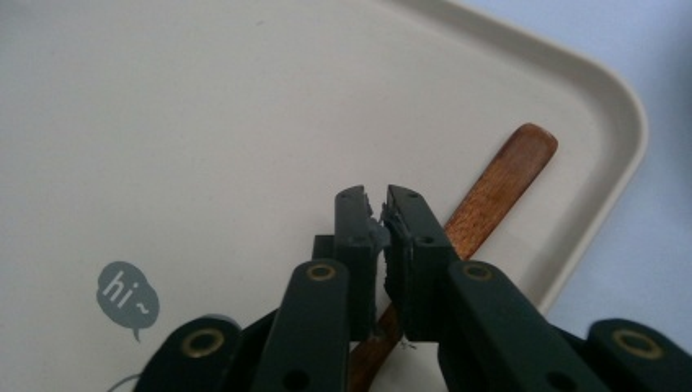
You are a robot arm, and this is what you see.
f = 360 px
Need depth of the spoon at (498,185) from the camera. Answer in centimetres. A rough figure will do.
Approximately 13 centimetres.

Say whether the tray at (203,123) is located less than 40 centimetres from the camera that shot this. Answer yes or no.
Yes.

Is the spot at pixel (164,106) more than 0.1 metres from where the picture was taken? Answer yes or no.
Yes.

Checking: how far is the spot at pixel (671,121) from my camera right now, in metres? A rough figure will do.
0.14 metres, roughly.

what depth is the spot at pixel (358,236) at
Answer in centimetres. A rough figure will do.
It's about 8 centimetres away.

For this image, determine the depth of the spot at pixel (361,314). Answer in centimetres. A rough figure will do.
Estimated at 8 centimetres.

